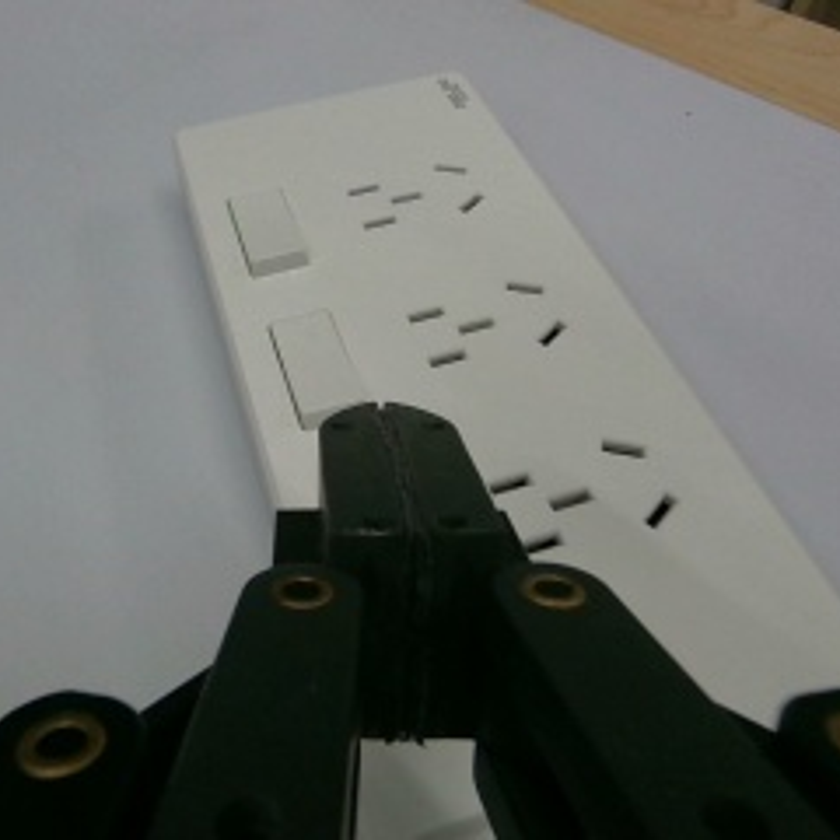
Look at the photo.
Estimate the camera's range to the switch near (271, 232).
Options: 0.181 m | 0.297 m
0.181 m
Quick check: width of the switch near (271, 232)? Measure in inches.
0.6 in
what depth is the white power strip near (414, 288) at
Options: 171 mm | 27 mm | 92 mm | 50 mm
171 mm
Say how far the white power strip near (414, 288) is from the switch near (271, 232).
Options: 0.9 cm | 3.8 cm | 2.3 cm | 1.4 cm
3.8 cm
